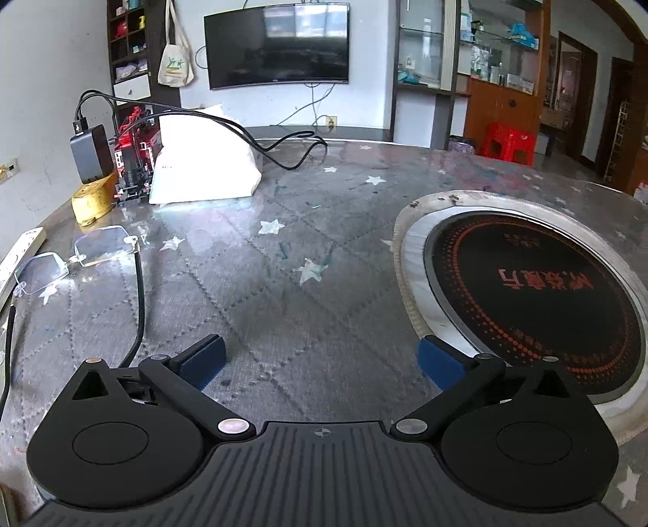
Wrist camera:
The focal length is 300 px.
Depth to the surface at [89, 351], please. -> Roughly 16.5 cm.
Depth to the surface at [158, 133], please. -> Roughly 32.1 cm.
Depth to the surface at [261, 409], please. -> Roughly 14.8 cm.
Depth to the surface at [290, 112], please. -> Roughly 214.0 cm.
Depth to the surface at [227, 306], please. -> Roughly 20.9 cm.
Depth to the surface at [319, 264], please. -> Roughly 24.5 cm.
